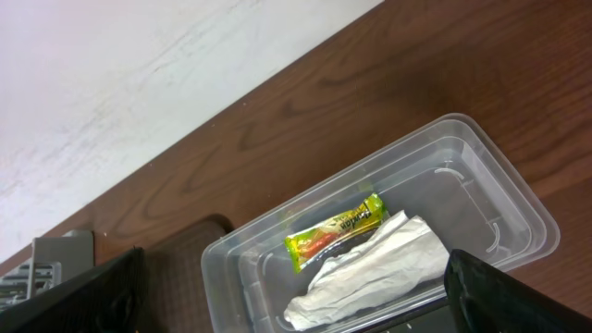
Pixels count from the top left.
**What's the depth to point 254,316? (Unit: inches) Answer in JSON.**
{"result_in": 15.8}

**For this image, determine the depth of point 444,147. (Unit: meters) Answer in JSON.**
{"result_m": 0.313}

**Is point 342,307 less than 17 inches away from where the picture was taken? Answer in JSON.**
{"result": true}

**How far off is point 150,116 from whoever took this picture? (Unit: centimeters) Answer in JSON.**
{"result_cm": 51.4}

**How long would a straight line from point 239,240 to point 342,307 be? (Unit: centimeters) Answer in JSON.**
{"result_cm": 14.0}

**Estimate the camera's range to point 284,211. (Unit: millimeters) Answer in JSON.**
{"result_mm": 330}

